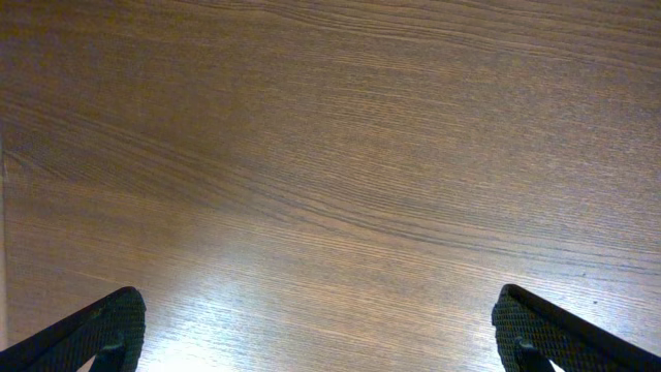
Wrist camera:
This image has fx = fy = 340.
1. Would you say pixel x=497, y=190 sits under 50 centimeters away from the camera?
yes
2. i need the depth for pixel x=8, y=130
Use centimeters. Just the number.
33.2
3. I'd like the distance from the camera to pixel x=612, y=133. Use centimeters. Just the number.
26.0
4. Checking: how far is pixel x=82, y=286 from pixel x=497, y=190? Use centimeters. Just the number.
42.3
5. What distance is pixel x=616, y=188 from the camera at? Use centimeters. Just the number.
26.7
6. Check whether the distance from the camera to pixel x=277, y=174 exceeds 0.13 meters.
yes
